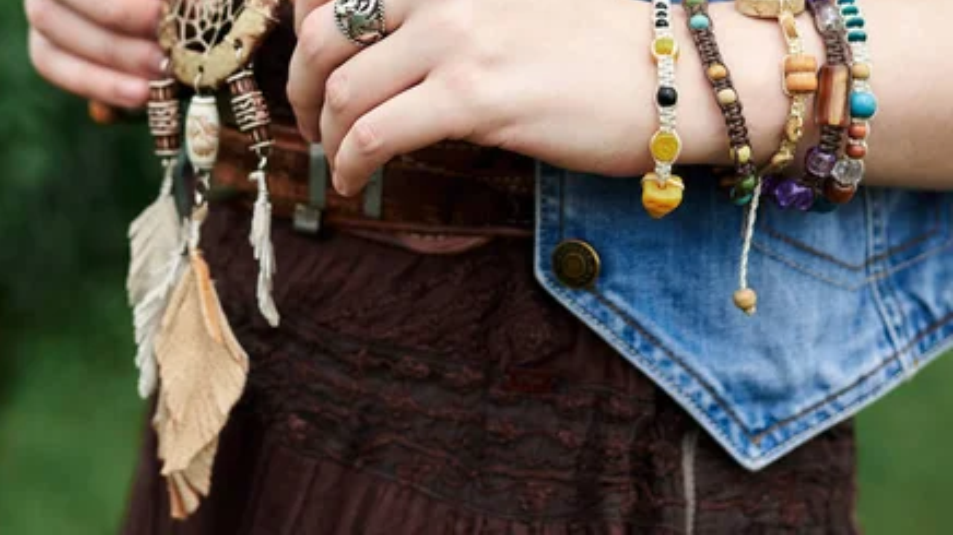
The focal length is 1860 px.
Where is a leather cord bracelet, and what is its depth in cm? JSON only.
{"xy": [722, 94], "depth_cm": 55.0}
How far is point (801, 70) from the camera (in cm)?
55.4
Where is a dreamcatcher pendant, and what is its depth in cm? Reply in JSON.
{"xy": [165, 243], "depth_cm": 66.7}
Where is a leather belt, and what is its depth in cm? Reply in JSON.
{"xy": [396, 191], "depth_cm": 62.4}
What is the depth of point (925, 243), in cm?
63.4
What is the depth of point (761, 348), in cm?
60.6
